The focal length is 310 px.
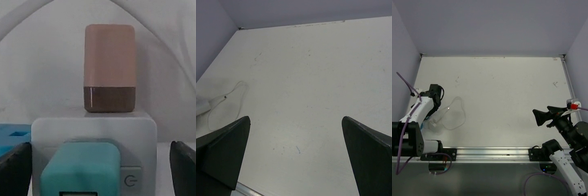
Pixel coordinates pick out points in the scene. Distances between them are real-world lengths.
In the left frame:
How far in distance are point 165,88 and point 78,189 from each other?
0.393ft

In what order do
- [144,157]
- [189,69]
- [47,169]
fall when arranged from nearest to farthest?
[47,169] → [144,157] → [189,69]

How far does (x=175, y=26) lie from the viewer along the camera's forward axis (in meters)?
0.198

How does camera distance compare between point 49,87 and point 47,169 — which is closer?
point 47,169

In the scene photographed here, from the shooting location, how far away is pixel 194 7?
0.193 meters

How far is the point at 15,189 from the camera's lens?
0.127 meters

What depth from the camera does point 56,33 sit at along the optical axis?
233 millimetres

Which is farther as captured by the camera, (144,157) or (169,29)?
(169,29)

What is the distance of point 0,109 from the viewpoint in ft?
0.858

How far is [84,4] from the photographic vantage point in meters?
0.222

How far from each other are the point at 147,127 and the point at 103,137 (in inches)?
0.77

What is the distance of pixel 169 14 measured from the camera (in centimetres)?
19.9

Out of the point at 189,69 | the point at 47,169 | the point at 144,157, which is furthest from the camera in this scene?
the point at 189,69

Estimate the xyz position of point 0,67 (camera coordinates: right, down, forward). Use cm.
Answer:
(-7.8, -2.5, 25.7)

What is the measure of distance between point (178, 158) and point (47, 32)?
0.491 feet

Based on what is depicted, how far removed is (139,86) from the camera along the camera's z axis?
0.696ft

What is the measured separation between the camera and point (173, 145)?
0.141m

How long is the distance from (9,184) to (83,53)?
12.6 centimetres

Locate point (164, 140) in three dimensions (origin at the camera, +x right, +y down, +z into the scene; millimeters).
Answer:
(45, 29, 210)

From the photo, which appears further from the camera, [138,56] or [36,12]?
[36,12]

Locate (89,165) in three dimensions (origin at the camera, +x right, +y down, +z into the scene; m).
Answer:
(-0.003, 0.023, 0.106)

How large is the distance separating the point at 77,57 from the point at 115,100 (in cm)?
8.5

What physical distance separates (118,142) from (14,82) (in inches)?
5.68
